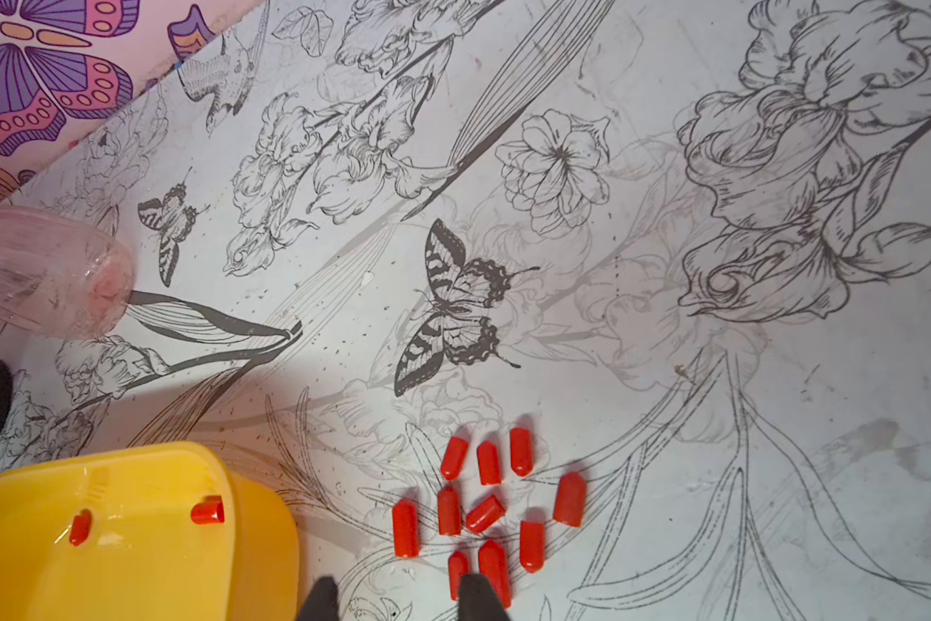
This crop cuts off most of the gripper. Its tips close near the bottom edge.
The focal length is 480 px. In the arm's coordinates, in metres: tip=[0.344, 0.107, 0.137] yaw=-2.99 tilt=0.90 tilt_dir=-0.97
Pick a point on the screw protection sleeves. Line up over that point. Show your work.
Screw protection sleeves: at (486, 510)
Where the gripper would land: (547, 552)
Error right in the picture: about -0.024 m
Error up in the picture: about 0.016 m
Picture right, in the arm's axes = (cos(yaw), sin(yaw)) = (cos(-2.99), sin(-2.99)) = (-0.989, -0.151)
Picture up, in the arm's axes = (-sin(yaw), cos(yaw)) = (0.151, -0.989)
Move = error right * picture right + error up * picture up = -0.024 * (-0.989, -0.151) + 0.016 * (0.151, -0.989) = (0.026, -0.012) m
Goal = tip + move = (0.344, 0.107) + (0.026, -0.012) = (0.370, 0.095) m
Distance to move = sqrt(0.026^2 + (-0.012)^2) = 0.029 m
Lined up already (within 0.02 m)? 0.029 >= 0.02, so no
